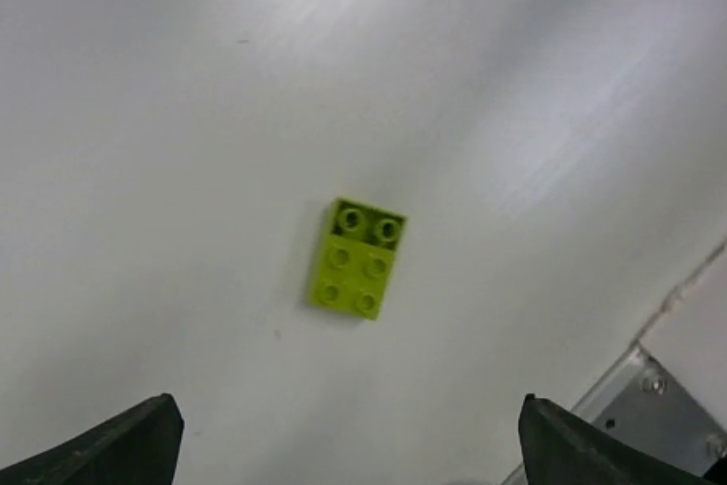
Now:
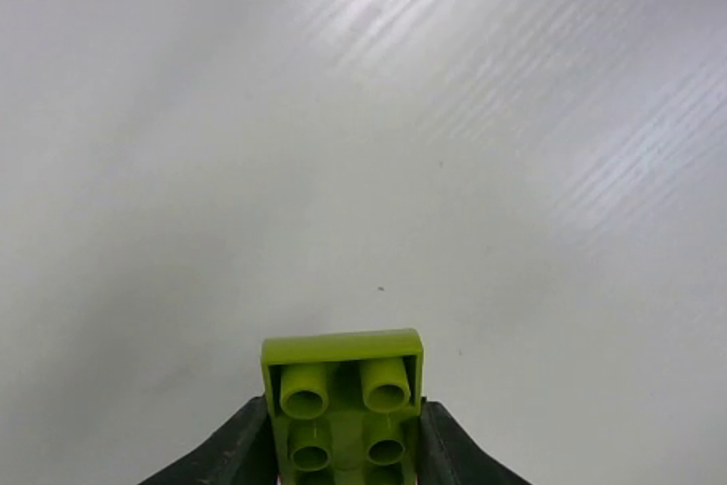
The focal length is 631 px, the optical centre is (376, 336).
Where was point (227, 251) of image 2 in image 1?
[97, 5]
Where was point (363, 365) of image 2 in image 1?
moved
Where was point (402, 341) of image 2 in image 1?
moved
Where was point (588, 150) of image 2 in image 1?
out of view
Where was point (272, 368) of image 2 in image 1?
moved
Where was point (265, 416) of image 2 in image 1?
on the gripper
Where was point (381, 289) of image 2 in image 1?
[243, 41]
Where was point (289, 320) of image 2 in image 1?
[163, 73]
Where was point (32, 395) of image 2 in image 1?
out of view
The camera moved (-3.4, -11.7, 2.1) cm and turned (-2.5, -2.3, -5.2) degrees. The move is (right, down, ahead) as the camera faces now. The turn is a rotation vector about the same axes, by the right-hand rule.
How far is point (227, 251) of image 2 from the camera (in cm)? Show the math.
Match in image 1: (97, 5)
Lens distortion: small
Without the rotation = (97, 5) rotated by (2.5, 2.3, 5.2) degrees = (153, -49)
Shift in y = -49 - 251 = -300 px
Pixels from centre = -49 - 336 = -385 px
Depth = (focal length * move down - pixels from centre * move ahead) / shift = (631 * (-11.7) - (-385) * 2.1) / (-300) = (-7382.7 - (-808.5)) / (-300) = -6574.2 / (-300) = 21.9 cm
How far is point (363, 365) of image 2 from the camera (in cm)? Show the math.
Match in image 1: it moved, so can't triangulate
Depth by eye ≈ 12.9 cm
